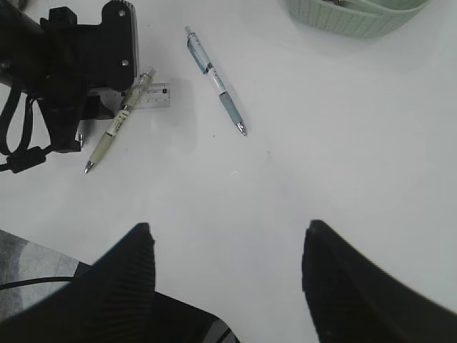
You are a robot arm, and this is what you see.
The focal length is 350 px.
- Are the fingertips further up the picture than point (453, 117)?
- no
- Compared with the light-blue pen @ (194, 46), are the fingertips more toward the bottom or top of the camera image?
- bottom
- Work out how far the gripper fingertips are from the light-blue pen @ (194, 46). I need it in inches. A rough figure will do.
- 13 inches
